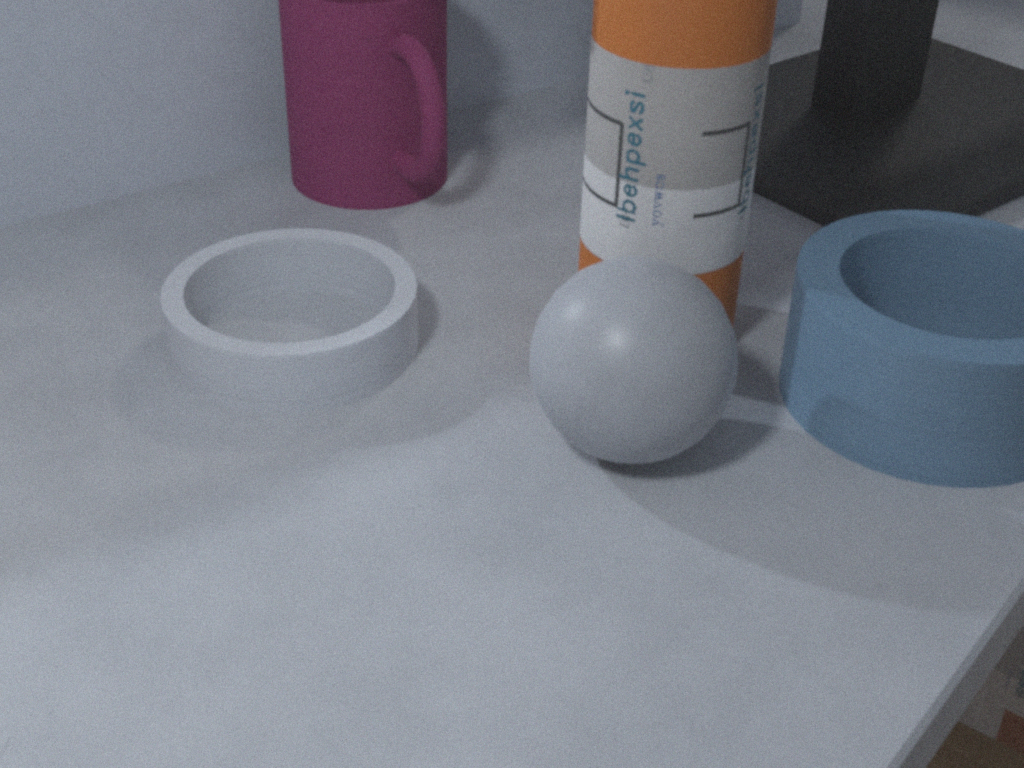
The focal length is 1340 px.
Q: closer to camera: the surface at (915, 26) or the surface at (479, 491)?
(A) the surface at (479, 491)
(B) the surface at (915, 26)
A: A
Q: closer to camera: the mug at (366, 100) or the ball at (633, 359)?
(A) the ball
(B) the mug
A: A
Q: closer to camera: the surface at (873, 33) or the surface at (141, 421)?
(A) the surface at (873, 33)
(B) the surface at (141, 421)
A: B
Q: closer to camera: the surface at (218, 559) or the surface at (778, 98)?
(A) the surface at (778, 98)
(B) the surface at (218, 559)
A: B
